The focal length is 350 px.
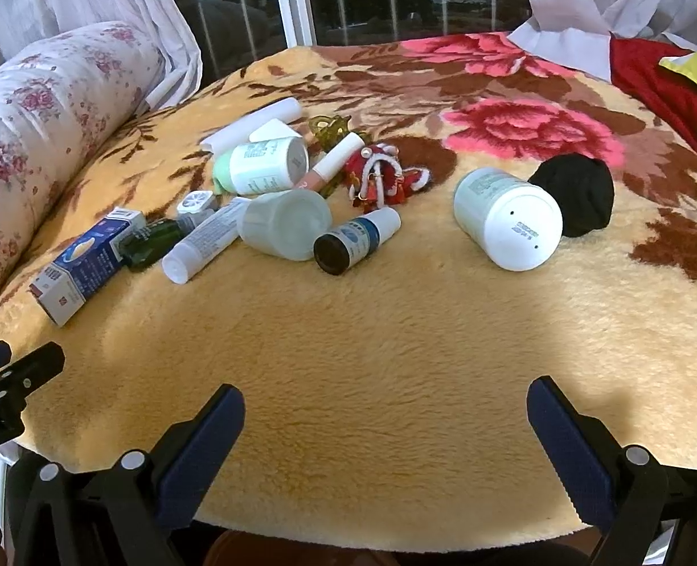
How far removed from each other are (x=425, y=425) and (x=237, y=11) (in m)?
0.871

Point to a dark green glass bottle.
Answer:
(150, 243)

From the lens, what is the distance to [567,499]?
3.79 inches

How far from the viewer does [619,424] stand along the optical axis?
0.101 m

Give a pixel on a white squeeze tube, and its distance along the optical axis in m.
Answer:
(201, 243), 0.219 m

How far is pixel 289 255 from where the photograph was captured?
199mm

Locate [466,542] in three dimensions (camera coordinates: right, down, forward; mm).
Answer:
(43, 101, 103)

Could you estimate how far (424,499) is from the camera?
111mm

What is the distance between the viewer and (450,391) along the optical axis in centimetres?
13.2

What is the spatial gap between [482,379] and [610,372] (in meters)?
0.059

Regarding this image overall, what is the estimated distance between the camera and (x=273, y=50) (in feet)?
2.212

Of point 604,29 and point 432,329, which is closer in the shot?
point 432,329

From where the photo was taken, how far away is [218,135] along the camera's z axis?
1.084 ft

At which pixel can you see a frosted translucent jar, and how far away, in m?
(286, 224), 0.196 m

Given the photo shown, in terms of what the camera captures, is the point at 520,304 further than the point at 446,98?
No

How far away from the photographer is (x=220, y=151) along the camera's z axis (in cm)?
33.3

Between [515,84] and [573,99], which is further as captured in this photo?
[515,84]

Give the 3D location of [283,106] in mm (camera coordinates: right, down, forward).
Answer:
(-76, -194, 348)

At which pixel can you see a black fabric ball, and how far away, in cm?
(577,195), 15.8 cm

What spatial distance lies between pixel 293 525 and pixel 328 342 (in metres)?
0.084

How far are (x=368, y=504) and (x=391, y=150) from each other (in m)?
0.246
